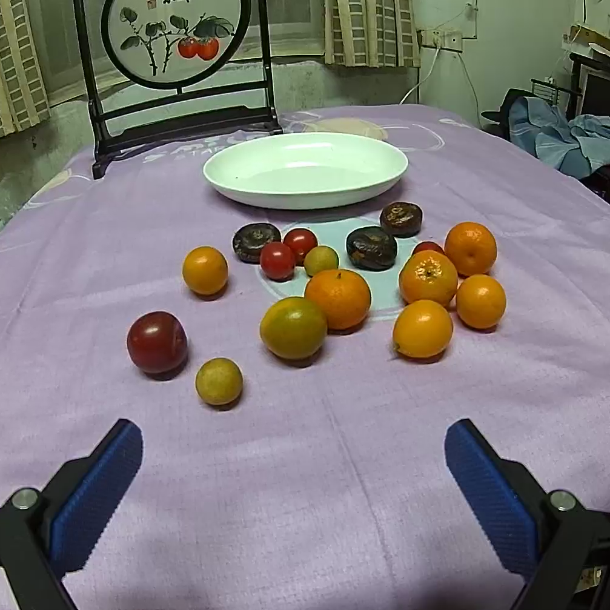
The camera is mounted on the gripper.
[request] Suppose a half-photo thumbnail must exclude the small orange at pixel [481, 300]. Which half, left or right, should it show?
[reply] left
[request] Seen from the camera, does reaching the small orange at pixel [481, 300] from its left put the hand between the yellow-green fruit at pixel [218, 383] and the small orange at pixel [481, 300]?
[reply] yes
